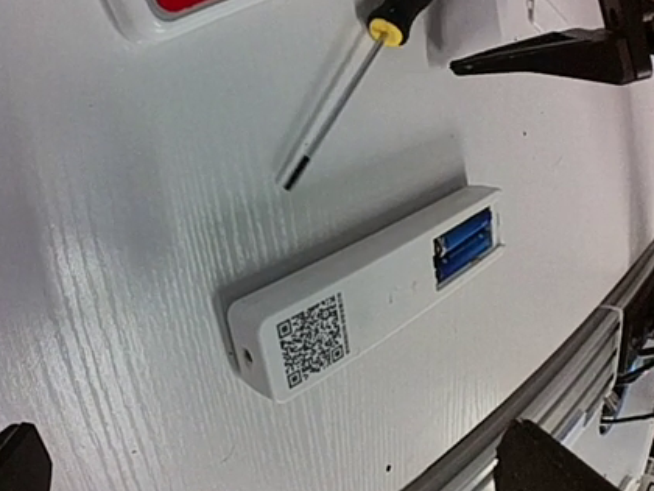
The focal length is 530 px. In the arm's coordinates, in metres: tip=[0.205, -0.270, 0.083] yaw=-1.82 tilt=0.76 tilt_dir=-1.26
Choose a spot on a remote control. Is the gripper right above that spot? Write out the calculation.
Remote control: pixel (371, 304)
Where the gripper would land: (111, 347)
Gap right in the image ≈ 0.089 m
Gap up in the image ≈ 0.005 m
Image right, in the arm's axes = (cos(yaw), sin(yaw)) = (cos(-1.82), sin(-1.82)) = (-0.247, -0.969)
Image up, in the arm's axes = (-sin(yaw), cos(yaw)) = (0.969, -0.247)
Move = gap right × image right + gap up × image up = 0.089 × (-0.247, -0.969) + 0.005 × (0.969, -0.247) = (-0.017, -0.087) m
Goal = tip + move = (0.205, -0.270) + (-0.017, -0.087) = (0.188, -0.357) m
Length of the move = √((-0.017)² + (-0.087)²) = 0.089 m
Lined up (within 0.02 m)? 0.089 ≥ 0.02, so no
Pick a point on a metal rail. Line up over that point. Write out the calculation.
Metal rail: pixel (595, 339)
Where the gripper would land: (111, 347)
Gap right in the image ≈ 0.404 m
Gap up in the image ≈ -0.095 m
Image right, in the arm's axes = (cos(yaw), sin(yaw)) = (cos(-1.82), sin(-1.82)) = (-0.247, -0.969)
Image up, in the arm's axes = (-sin(yaw), cos(yaw)) = (0.969, -0.247)
Move = gap right × image right + gap up × image up = 0.404 × (-0.247, -0.969) + (-0.095) × (0.969, -0.247) = (-0.192, -0.368) m
Goal = tip + move = (0.205, -0.270) + (-0.192, -0.368) = (0.013, -0.638) m
Length of the move = √((-0.192)² + (-0.368)²) = 0.415 m
Lined up to begin with (within 0.02 m)? 0.415 ≥ 0.02, so no
